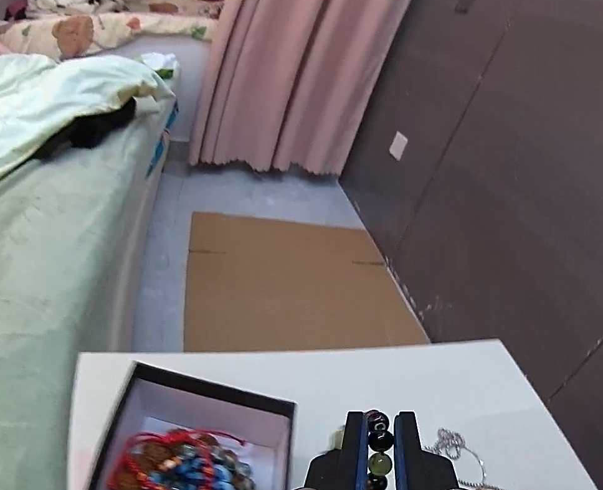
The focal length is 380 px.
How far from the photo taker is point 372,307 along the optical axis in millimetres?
1118

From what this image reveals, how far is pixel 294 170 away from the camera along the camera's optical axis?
6.167ft

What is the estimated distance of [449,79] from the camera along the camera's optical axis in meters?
1.111

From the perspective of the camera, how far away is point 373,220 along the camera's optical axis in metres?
1.474

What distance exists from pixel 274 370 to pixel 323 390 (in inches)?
1.72

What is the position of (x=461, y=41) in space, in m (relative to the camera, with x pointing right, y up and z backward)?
(0.476, 0.705, -1.067)

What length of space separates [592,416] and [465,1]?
1316 millimetres

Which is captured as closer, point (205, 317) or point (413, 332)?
point (205, 317)

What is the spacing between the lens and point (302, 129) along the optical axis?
5.289 feet

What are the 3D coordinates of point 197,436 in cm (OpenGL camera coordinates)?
(-6.9, -11.3, -21.0)

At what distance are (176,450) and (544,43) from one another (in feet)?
3.563

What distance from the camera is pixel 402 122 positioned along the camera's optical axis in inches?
53.55

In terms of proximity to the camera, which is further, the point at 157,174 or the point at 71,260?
the point at 157,174

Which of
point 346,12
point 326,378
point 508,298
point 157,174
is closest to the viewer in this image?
point 326,378

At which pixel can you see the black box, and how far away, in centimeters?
(201, 452), 19.8 centimeters

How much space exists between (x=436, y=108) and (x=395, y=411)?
1118 mm

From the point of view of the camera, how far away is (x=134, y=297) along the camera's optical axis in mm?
733

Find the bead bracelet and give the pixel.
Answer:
(380, 456)

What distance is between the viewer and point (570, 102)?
0.670 m
